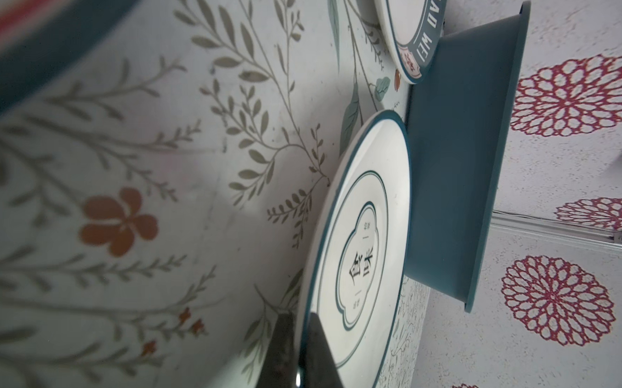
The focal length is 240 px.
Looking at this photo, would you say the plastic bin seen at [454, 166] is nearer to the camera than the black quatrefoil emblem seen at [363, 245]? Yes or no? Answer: No.
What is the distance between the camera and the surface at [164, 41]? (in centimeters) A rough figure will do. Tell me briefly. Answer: The depth at the surface at [164, 41] is 5 cm.
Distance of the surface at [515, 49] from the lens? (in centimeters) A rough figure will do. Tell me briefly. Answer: The depth of the surface at [515, 49] is 17 cm.
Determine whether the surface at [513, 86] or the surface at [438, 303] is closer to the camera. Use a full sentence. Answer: The nearer to the camera, of the surface at [513, 86] and the surface at [438, 303], is the surface at [513, 86].
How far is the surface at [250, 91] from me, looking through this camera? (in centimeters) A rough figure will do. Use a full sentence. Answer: Relative to the camera, the surface at [250, 91] sits at a depth of 7 cm.
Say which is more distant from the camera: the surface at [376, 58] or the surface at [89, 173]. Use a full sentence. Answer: Of the surface at [376, 58] and the surface at [89, 173], the more distant from the viewpoint is the surface at [376, 58].
